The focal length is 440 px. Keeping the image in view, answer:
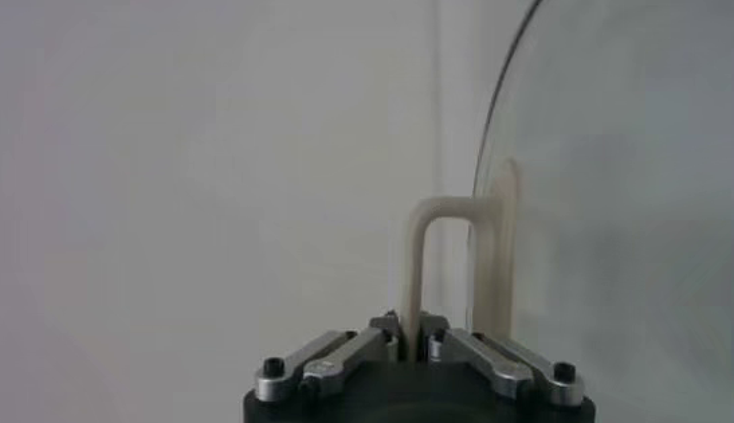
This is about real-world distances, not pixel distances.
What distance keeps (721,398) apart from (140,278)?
588mm

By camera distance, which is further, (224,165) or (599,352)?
(224,165)

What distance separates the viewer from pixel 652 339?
0.200m

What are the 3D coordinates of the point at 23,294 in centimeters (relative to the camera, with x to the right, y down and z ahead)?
(-42.7, 10.3, 56.8)

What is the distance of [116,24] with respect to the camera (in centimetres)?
54.6

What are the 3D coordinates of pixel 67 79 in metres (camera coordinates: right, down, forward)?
(-0.362, -0.159, 0.550)

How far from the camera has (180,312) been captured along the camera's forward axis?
575 millimetres

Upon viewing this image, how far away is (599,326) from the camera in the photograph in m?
0.246

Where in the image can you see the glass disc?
(656, 177)

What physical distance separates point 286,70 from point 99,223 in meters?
0.300

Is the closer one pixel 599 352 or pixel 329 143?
pixel 599 352

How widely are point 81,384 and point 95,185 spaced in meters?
0.255

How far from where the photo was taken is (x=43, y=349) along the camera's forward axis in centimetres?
57.4

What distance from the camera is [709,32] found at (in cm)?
16.3

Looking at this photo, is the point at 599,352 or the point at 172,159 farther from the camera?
the point at 172,159

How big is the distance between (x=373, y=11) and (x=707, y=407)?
20.45 inches

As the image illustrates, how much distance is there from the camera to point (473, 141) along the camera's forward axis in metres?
0.439

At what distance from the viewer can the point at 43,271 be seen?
566 millimetres
